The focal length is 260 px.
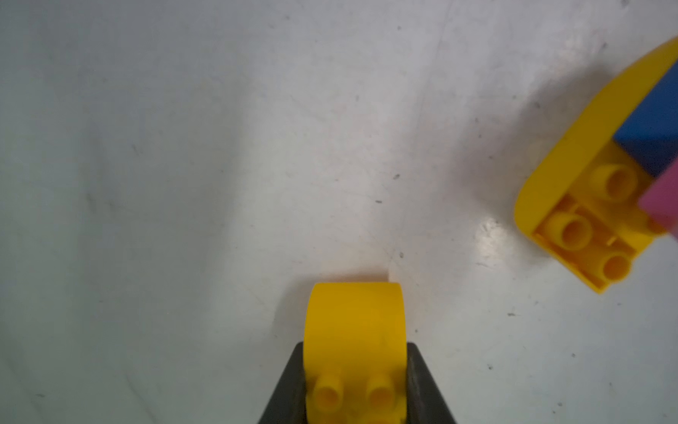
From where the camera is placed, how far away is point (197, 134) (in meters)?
0.089

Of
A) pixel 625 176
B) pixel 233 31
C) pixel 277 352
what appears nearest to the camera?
pixel 625 176

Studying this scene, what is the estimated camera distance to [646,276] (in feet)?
0.285

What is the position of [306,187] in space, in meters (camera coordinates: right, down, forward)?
(-0.011, -0.008, 0.090)

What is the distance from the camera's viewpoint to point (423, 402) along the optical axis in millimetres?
60

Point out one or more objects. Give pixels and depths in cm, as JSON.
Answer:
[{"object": "loose yellow lego brick", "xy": [355, 324], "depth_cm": 7.3}]

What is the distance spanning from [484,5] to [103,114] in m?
0.124

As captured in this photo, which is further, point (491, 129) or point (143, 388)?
point (143, 388)

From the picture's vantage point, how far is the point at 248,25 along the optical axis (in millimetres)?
80

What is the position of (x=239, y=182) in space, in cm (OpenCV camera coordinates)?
(-3.4, -1.0, 9.1)

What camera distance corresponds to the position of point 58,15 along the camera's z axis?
85 mm

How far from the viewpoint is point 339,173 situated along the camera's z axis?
8.8 cm

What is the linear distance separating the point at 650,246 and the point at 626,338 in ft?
0.122

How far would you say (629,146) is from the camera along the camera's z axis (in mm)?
58

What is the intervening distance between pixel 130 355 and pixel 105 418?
35 mm

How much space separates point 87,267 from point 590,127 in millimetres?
175

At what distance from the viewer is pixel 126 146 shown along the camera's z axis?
0.092 m
